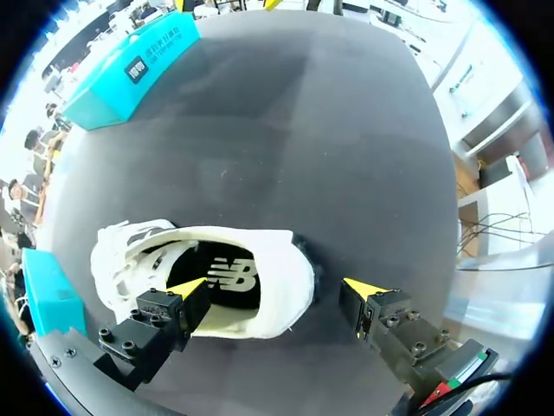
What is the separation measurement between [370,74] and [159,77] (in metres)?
0.47

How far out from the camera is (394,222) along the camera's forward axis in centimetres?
18.9

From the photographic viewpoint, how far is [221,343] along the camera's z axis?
17.2 cm

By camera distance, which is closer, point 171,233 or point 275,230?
point 171,233

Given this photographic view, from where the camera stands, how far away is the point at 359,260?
184mm

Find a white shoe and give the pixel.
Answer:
(260, 304)

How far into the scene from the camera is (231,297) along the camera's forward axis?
14.4cm

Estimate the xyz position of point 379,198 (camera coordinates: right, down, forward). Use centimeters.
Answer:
(12.6, -1.6, 19.7)

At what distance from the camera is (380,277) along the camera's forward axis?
17.8cm

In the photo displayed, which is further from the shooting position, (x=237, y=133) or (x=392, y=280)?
(x=237, y=133)

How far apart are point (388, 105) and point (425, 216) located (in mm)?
190

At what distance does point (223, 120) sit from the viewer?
0.770 ft

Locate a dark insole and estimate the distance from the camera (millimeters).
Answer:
[227, 280], 149 millimeters

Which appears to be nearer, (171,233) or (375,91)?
(171,233)

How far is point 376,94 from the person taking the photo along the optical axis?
9.13 inches

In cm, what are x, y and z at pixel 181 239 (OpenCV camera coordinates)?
(-6.8, 2.0, 11.9)

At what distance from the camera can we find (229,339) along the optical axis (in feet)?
0.57

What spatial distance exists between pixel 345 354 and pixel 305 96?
14.11 inches

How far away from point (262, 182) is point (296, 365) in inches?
8.91
